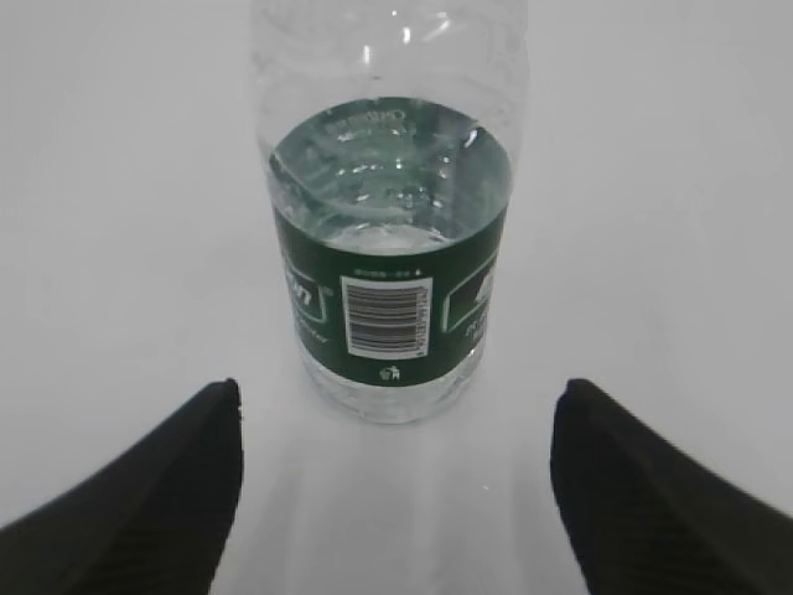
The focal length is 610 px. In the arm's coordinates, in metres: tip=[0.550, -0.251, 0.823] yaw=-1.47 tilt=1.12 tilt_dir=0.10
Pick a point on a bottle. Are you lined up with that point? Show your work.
Bottle: at (430, 83)
Going straight down, the gripper lands at: (389, 517)
Offset right in the image: about 0.025 m
Offset up in the image: about 0.235 m
Image right, in the arm's axes = (cos(yaw), sin(yaw)) = (cos(-1.47), sin(-1.47)) = (0.101, -0.995)
Image up, in the arm's axes = (-sin(yaw), cos(yaw)) = (0.995, 0.101)
Move = offset right * image right + offset up * image up = 0.025 * (0.101, -0.995) + 0.235 * (0.995, 0.101) = (0.236, -0.001) m
Target = tip + move = (0.550, -0.251) + (0.236, -0.001) = (0.786, -0.252) m
Distance to move = sqrt(0.236^2 + (-0.001)^2) = 0.236 m
Lined up (within 0.02 m)? 0.236 >= 0.02, so no
